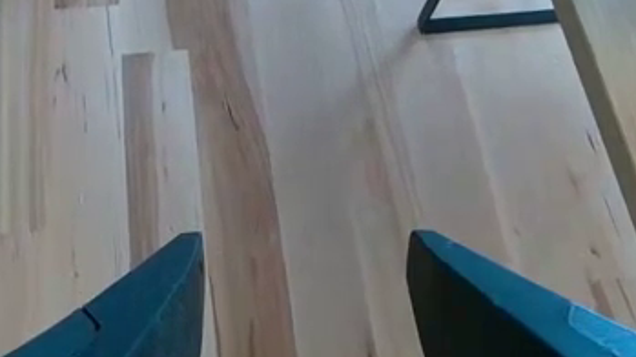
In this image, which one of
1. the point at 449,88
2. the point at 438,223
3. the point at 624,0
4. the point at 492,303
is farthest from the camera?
the point at 449,88

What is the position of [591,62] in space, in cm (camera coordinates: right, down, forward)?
(10.7, -4.6, 24.1)

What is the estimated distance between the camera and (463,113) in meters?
0.39

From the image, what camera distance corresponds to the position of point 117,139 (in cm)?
35.0

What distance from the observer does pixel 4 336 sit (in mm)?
304

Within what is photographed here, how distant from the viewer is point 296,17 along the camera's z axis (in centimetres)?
39.8

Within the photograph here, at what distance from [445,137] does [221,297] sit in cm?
17.2

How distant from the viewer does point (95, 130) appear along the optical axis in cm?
35.0

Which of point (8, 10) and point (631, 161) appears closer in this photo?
point (631, 161)

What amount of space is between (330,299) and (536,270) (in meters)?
0.12

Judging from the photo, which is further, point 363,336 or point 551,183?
point 551,183

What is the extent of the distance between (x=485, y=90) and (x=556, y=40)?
6.9cm

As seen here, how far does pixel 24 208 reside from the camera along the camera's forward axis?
1.076 feet

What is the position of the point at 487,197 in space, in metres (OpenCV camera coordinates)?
(0.102, 0.011, 0.373)

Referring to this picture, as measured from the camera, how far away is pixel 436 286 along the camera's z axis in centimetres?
9.5

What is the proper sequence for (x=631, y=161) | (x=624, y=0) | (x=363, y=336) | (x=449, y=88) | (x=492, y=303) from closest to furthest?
(x=492, y=303) < (x=631, y=161) < (x=624, y=0) < (x=363, y=336) < (x=449, y=88)

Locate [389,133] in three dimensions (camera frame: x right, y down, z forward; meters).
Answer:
(0.044, -0.029, 0.378)

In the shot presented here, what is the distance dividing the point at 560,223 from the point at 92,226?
28.0 cm

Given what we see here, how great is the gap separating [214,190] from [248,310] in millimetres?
73

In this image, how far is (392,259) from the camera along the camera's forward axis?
1.152ft

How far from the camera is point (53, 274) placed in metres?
0.32

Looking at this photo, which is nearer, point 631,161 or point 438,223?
point 631,161

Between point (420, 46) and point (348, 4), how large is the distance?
0.06m
